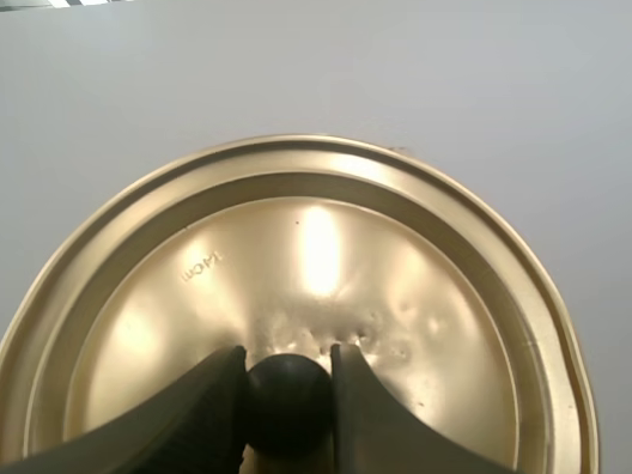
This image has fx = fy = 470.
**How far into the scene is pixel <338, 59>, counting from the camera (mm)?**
roughly 433 mm

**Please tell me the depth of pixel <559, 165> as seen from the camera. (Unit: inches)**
roughly 16 in

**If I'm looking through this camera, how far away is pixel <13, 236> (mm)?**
roughly 406 mm

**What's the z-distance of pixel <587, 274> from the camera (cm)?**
roughly 40 cm

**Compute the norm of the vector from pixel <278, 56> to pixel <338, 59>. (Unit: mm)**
roughly 55 mm

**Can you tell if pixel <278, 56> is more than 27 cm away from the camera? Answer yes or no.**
yes

